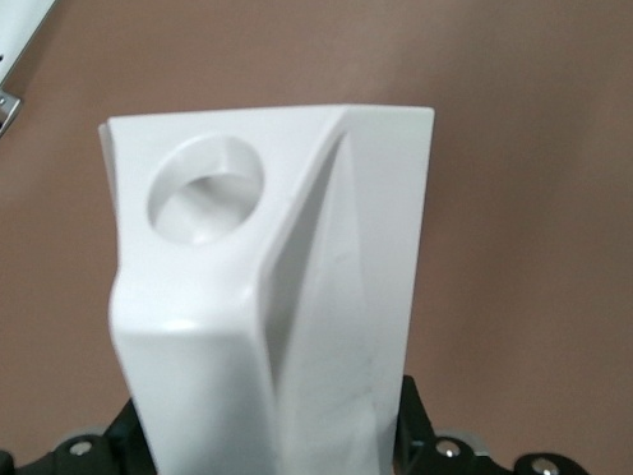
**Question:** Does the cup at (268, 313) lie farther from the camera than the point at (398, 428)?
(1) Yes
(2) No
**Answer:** 2

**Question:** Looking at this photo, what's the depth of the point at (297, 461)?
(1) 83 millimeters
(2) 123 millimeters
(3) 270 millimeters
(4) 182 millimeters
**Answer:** 2

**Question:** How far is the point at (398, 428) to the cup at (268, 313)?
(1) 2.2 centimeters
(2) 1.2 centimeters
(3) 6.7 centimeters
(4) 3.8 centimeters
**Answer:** 3

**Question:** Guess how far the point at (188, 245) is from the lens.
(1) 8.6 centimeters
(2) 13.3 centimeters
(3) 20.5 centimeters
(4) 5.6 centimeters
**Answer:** 1

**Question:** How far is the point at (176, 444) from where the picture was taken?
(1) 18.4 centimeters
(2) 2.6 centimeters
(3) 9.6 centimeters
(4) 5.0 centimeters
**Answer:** 3

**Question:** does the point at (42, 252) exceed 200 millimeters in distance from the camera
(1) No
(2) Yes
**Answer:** 2

